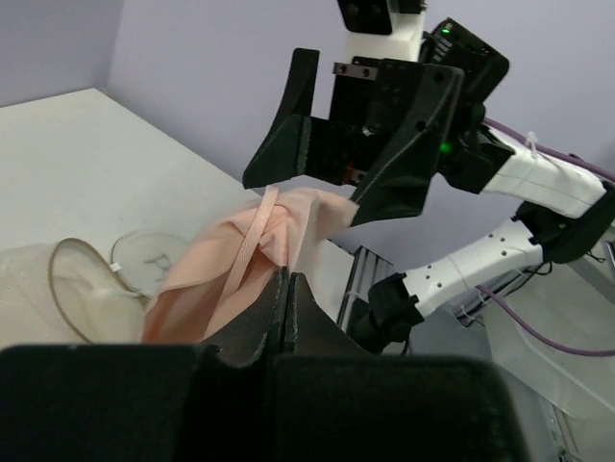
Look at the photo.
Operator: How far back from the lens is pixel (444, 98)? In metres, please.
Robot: 0.237 metres
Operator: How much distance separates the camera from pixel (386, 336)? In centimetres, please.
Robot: 60.1 centimetres
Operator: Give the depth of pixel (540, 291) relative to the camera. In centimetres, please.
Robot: 93.8 centimetres
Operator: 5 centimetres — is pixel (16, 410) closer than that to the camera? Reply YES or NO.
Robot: YES
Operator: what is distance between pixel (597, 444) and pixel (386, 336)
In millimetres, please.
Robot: 633 millimetres
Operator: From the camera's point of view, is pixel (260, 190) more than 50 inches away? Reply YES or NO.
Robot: NO
